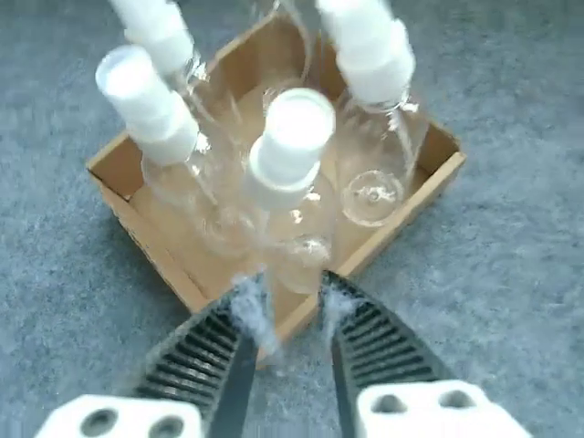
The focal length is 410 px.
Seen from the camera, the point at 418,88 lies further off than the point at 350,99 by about 104mm.
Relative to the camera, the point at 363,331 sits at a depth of 100mm.
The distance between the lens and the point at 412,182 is 246mm.
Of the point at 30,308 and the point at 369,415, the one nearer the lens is the point at 369,415.
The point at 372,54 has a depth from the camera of 130mm.
